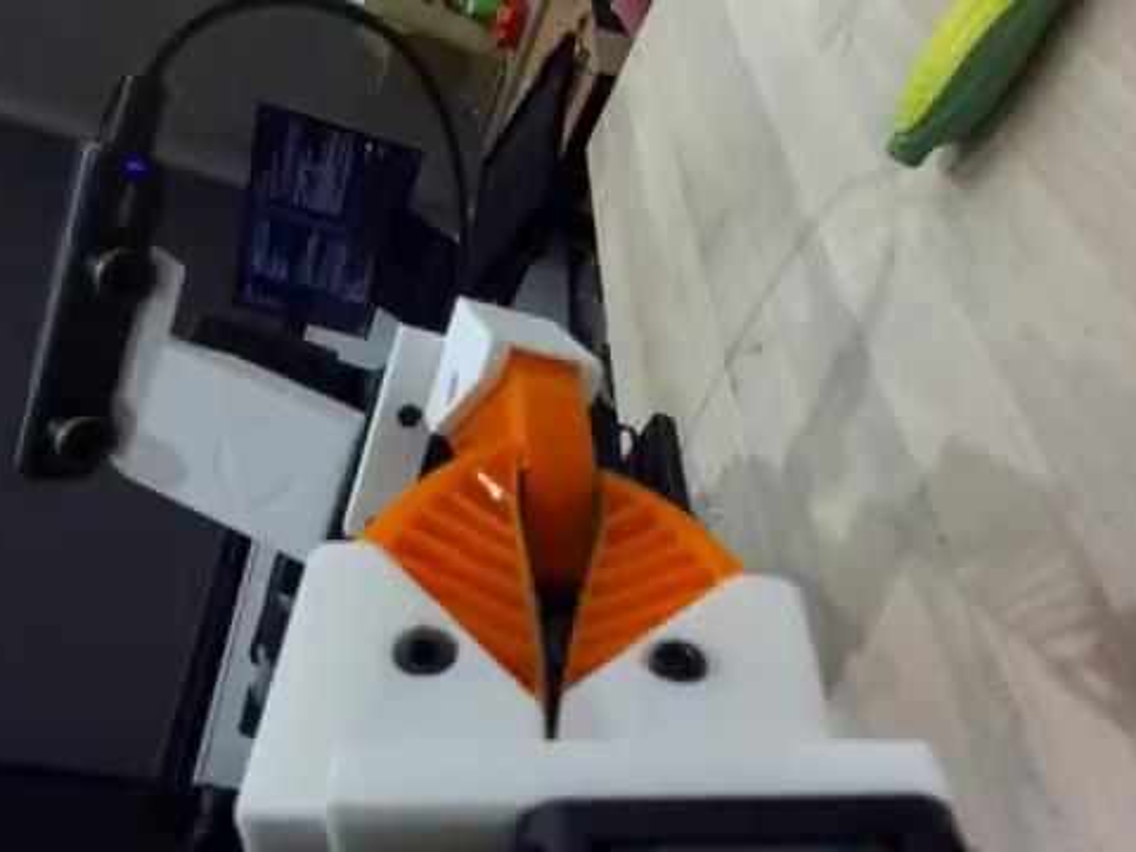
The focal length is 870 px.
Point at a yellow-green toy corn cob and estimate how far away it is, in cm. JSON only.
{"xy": [978, 67], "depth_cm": 30.8}
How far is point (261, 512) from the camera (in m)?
0.309
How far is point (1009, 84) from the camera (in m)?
0.316
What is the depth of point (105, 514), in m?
2.227
